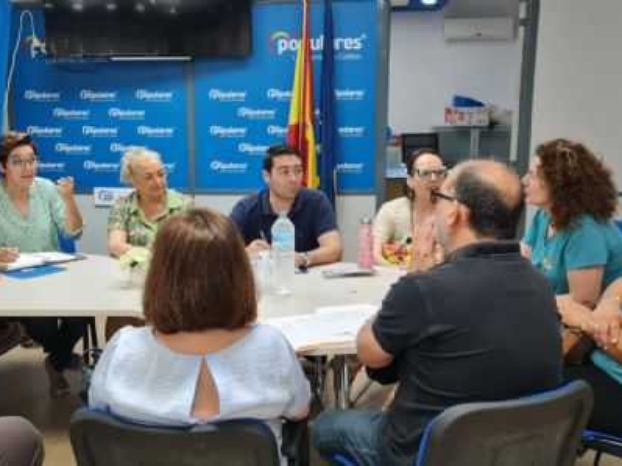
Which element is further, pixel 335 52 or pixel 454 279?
pixel 335 52

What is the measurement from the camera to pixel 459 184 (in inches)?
62.3

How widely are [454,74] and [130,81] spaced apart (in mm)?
4955

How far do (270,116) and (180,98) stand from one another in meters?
0.66

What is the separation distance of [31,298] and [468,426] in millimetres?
1703

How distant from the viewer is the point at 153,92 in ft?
14.7

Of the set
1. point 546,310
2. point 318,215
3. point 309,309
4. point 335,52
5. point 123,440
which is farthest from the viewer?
point 335,52

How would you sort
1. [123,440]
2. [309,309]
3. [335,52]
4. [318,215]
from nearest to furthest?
[123,440]
[309,309]
[318,215]
[335,52]

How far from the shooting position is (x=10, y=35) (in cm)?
434

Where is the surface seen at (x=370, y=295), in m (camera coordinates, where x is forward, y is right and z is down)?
(2.43, 0.22, 0.23)

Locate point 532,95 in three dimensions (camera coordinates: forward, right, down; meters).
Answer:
(4.50, 1.49, -0.93)

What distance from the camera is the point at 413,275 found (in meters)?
1.48

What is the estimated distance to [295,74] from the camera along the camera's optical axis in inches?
172

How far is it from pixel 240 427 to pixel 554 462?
0.77 metres

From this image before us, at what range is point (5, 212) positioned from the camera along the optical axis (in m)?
3.13

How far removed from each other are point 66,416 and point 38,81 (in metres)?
2.60

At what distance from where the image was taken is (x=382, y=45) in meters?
4.37

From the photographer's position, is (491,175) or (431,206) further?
(431,206)

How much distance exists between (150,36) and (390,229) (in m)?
2.26

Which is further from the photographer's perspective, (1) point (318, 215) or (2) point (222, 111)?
(2) point (222, 111)

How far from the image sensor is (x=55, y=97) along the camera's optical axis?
447 centimetres

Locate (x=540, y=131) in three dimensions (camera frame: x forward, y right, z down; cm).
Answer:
(451, 154, -69)

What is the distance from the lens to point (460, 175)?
5.24 ft
